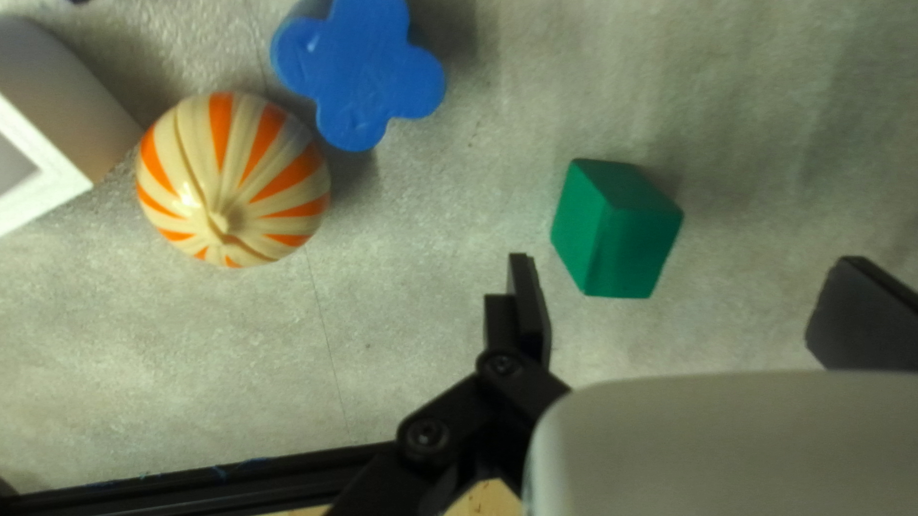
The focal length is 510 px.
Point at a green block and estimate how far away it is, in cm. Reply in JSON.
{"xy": [617, 217], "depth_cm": 16.7}
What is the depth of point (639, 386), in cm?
7.9
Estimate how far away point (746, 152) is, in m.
0.207
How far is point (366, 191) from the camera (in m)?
0.192
